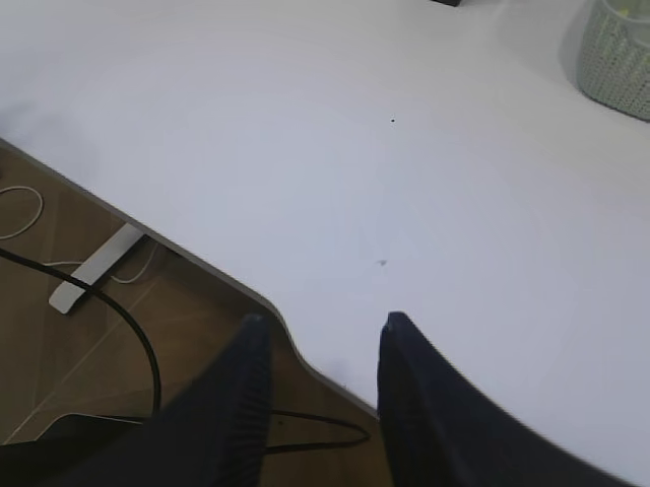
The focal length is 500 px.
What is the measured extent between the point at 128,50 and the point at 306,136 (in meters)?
0.23

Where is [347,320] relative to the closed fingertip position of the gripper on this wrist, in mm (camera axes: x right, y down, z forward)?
(16, 43, 235)

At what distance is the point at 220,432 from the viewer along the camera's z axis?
72 mm

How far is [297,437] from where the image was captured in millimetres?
1028

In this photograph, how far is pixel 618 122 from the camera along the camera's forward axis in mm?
474

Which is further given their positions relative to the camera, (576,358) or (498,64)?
(498,64)

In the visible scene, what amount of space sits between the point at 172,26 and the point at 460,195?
0.37 meters

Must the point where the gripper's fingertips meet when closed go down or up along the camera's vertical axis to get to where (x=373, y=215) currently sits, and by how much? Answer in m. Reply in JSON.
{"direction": "up", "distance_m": 0.033}

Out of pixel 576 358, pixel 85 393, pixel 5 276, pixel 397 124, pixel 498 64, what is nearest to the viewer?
pixel 576 358

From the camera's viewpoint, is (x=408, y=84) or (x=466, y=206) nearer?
(x=466, y=206)

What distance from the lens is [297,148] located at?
452mm

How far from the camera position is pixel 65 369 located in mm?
1141

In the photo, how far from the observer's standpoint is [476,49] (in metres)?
0.54

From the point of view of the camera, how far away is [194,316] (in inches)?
47.09

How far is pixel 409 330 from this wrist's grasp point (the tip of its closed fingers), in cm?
2.4

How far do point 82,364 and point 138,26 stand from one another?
0.87 metres

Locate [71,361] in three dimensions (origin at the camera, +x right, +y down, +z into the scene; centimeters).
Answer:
(-58.5, 31.5, 115.2)

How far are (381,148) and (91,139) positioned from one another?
264 mm

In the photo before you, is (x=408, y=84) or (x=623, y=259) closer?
(x=623, y=259)

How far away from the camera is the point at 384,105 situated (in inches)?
19.15

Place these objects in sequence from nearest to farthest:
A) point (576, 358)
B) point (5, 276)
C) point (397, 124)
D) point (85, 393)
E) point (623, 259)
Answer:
point (576, 358)
point (623, 259)
point (397, 124)
point (85, 393)
point (5, 276)

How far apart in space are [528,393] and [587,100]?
30.9cm

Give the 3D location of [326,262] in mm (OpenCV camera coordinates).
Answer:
(0, 29, 384)

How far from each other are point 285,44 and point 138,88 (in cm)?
16.0

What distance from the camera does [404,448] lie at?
0.09 meters

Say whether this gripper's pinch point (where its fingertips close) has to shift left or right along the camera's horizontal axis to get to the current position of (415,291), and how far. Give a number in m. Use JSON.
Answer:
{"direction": "right", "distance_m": 0.067}

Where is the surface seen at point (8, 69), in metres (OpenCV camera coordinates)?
(-0.329, -0.160, 0.518)
